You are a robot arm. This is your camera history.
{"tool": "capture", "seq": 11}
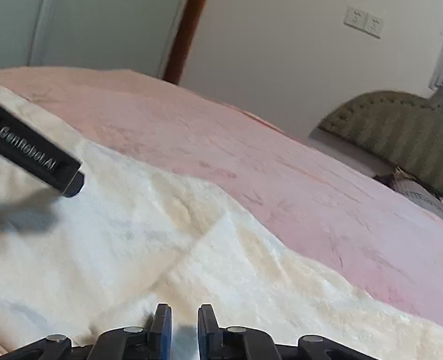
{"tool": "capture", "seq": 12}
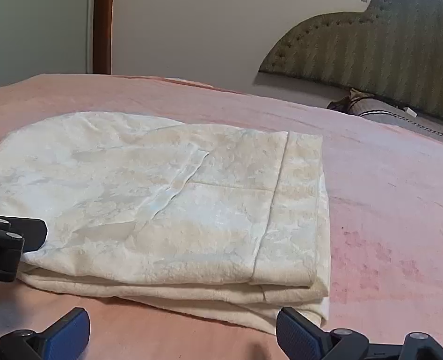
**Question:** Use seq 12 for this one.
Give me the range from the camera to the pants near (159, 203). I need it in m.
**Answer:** 0.22

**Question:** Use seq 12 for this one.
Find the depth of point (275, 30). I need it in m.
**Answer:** 1.48

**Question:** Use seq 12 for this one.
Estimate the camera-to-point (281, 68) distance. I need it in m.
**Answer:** 1.49

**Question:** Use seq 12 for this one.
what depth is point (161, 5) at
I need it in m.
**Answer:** 1.57

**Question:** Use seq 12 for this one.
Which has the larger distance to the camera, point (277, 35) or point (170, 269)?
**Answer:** point (277, 35)

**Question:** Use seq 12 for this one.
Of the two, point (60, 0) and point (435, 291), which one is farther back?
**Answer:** point (60, 0)

